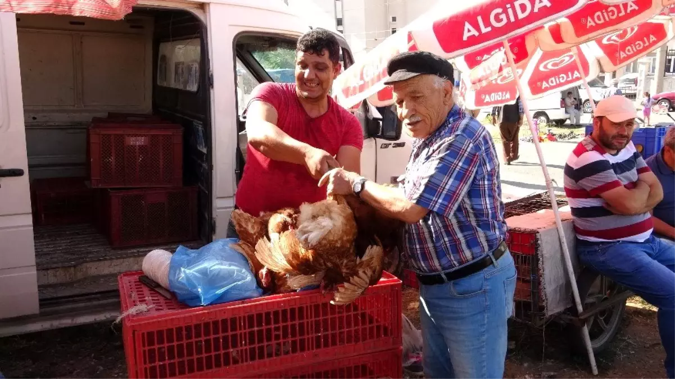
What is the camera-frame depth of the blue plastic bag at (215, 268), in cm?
219.1
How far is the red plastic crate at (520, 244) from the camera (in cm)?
384.6
